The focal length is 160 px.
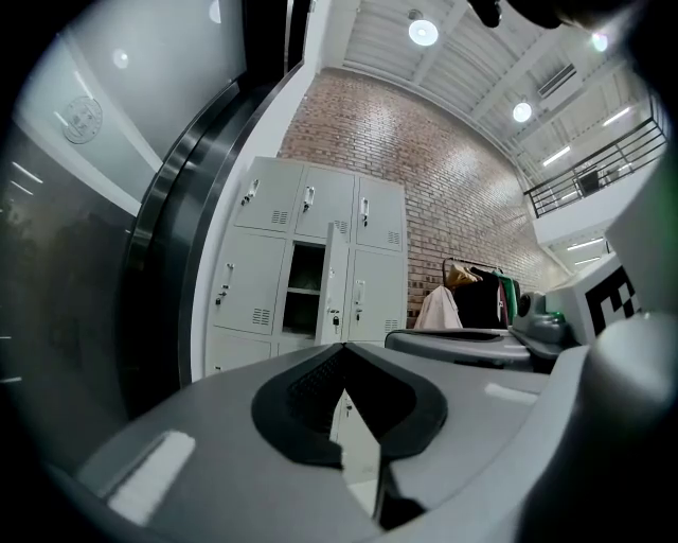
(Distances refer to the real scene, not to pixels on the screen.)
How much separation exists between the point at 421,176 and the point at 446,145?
126.7 cm

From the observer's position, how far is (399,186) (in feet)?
2.927

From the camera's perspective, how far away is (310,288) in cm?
71.7

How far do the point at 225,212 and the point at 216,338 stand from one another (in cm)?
56.7

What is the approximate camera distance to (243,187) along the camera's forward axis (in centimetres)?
67.6

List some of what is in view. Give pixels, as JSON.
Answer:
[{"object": "open door", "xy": [336, 284]}]

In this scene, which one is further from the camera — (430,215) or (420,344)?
(430,215)

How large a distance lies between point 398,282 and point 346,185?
0.583 metres

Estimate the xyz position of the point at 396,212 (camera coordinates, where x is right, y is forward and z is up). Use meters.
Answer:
(0.321, 0.843, 0.322)

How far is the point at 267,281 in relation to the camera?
0.632m

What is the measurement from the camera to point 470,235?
1555 mm

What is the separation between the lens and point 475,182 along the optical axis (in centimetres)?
185.2

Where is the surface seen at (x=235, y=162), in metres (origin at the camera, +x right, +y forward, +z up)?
(-0.510, 0.616, 0.526)

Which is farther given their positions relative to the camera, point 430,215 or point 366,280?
point 430,215

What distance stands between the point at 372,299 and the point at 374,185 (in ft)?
2.102

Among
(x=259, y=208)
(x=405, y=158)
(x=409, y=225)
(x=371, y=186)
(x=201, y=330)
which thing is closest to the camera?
(x=201, y=330)

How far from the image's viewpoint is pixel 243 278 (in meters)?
0.610

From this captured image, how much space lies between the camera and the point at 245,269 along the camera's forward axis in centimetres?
61.8
